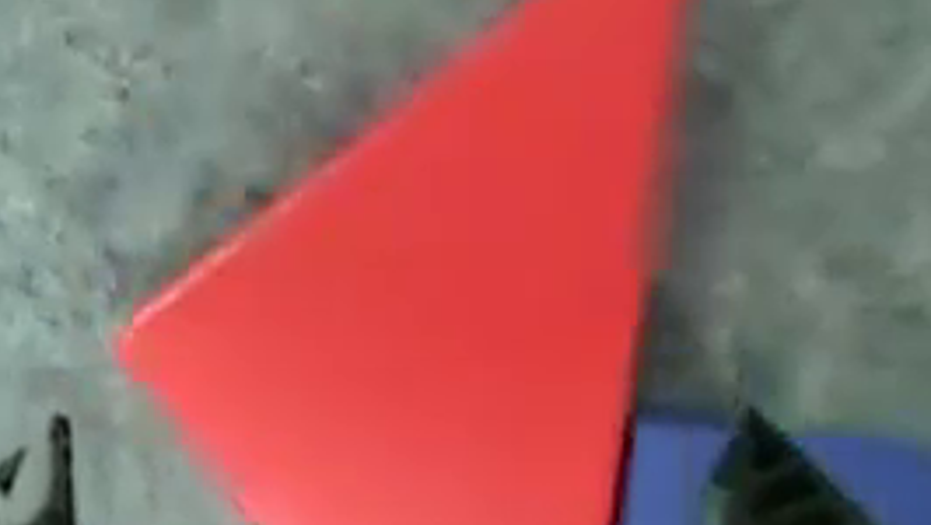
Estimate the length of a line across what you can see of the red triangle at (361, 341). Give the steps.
Real size ≈ 4.6 cm
Edges: (147, 308), (631, 384)
Apparent size = sqrt((631 - 147)^2 + (384 - 308)^2) = 490 px
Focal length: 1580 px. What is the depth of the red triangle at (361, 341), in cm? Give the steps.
Depth = focal length * real size / apparent size = 1580 * 4.6 / 490 = 14.8 cm
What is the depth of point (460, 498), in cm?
14.9
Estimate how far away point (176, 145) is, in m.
0.16
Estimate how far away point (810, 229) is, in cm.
15.0
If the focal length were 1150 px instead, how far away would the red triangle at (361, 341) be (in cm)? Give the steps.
Depth = focal length * real size / apparent size = 1150 * 4.6 / 490 = 10.8 cm
